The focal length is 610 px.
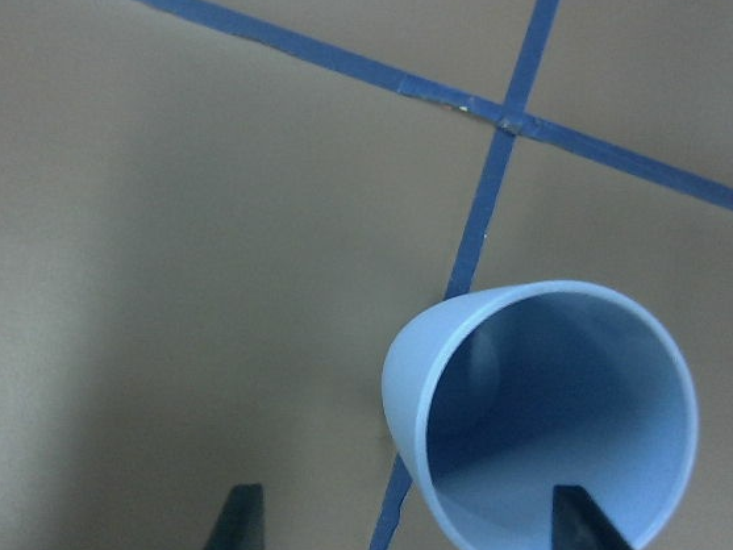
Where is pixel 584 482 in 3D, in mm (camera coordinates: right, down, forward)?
(71, 67, 196)

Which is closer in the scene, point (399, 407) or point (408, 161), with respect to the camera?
point (399, 407)

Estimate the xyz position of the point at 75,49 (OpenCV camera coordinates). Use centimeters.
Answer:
(-11.7, -9.1, 24.5)

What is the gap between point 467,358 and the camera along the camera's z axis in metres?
0.264

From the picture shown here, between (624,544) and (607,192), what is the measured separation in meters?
0.184

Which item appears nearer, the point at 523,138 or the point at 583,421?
the point at 583,421

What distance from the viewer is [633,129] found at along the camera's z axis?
0.280 m

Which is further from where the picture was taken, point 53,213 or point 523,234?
point 523,234

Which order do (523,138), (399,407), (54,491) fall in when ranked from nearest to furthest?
(399,407)
(54,491)
(523,138)

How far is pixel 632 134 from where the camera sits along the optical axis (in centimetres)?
28.0

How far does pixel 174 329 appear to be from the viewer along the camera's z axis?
0.815 ft

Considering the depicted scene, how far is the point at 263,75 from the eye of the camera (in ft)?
0.839

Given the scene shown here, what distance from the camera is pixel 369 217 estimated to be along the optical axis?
26.1cm

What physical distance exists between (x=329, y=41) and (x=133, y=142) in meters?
0.092

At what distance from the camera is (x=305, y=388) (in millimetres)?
256

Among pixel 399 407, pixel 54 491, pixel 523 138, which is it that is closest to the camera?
pixel 399 407

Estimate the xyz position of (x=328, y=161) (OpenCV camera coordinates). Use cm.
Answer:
(-1.6, -4.8, 25.9)

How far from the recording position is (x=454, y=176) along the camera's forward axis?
0.877 feet

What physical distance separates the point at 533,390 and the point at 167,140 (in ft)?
0.594

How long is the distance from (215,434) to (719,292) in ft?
0.777

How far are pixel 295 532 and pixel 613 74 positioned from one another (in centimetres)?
24.6

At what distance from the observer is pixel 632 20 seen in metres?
0.281

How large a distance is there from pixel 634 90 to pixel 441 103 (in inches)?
3.59
